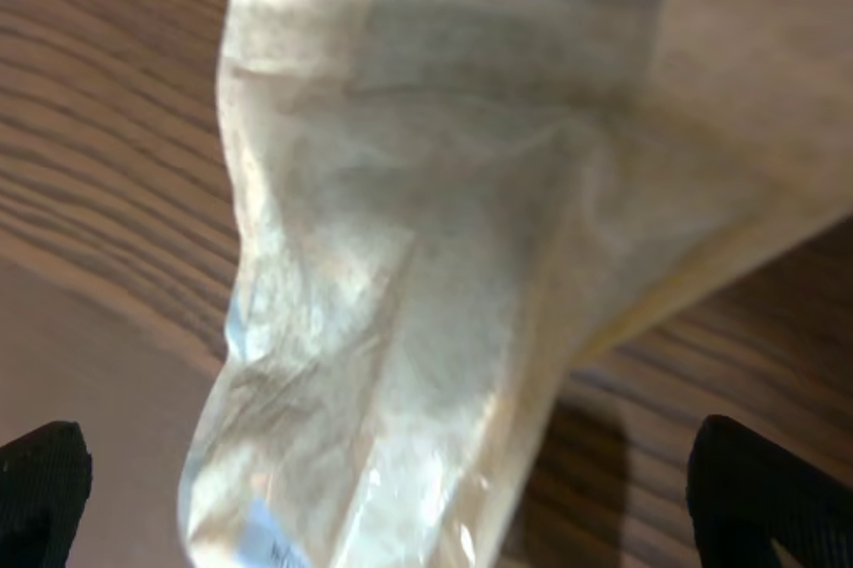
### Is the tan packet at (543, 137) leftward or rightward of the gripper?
right

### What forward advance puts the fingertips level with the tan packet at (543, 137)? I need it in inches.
about 3.1 inches

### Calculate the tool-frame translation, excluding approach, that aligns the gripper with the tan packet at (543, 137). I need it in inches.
right by 2.0 inches, up by 1.4 inches

